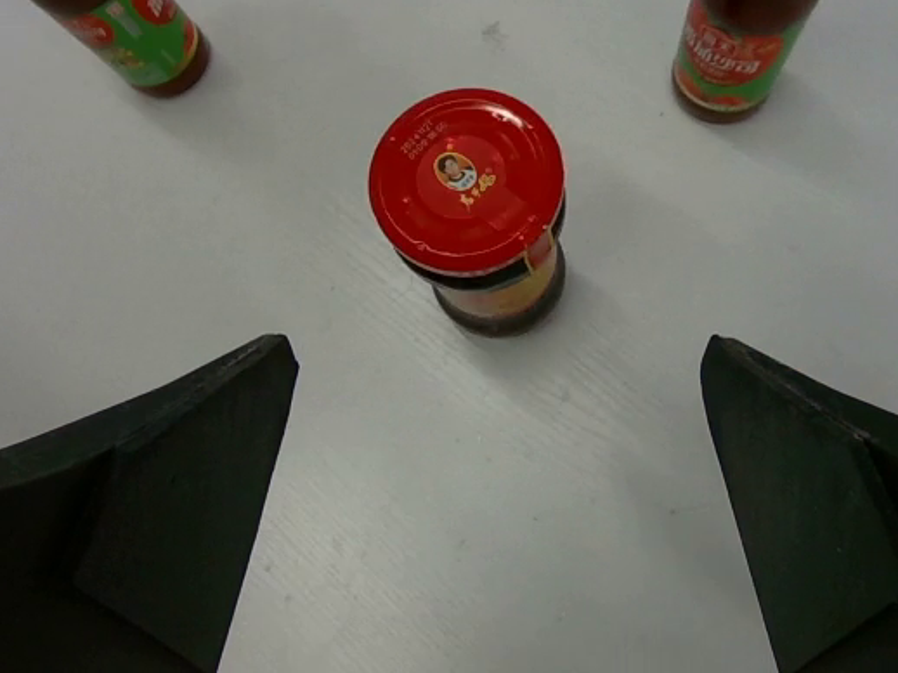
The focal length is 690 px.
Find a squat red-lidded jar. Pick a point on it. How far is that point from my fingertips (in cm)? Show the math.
Where the fingertips would meet: pixel (493, 350), depth ≈ 14.9 cm
Squat red-lidded jar: pixel (470, 205), depth ≈ 22.3 cm
Forward = object depth - fingertip depth = 22.3 - 14.9 = 7.4 cm
Right of the fingertips ≈ -0.7 cm
Down from the fingertips ≈ -3.7 cm
Distance = √(forward² + right² + down²) = √(7.4² + (-0.7)² + (-3.7)²) = 8.3 cm
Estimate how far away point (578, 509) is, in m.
0.32
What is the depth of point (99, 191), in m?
0.39
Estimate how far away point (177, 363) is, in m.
0.36
